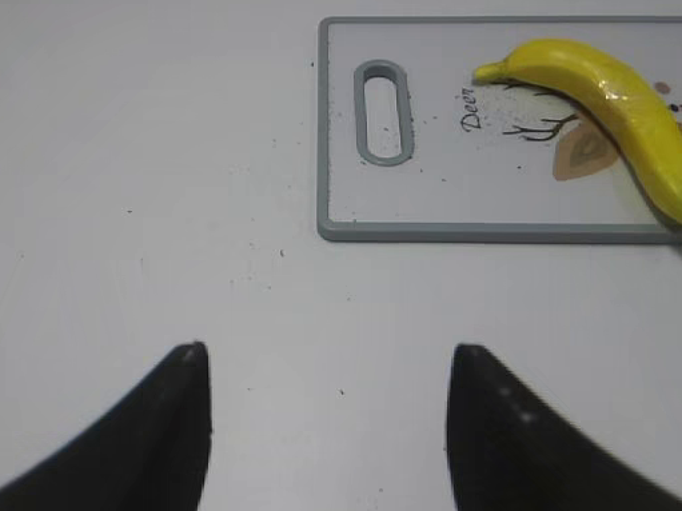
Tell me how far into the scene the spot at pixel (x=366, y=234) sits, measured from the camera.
40.7 centimeters

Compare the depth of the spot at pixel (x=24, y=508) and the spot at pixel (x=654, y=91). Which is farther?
the spot at pixel (x=654, y=91)

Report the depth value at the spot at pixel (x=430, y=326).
37.9 centimeters

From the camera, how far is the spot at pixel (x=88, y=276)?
39.2 centimeters

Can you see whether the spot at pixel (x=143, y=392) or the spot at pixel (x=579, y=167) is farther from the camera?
the spot at pixel (x=579, y=167)

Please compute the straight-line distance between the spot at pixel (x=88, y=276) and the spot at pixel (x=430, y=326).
20.5 centimeters

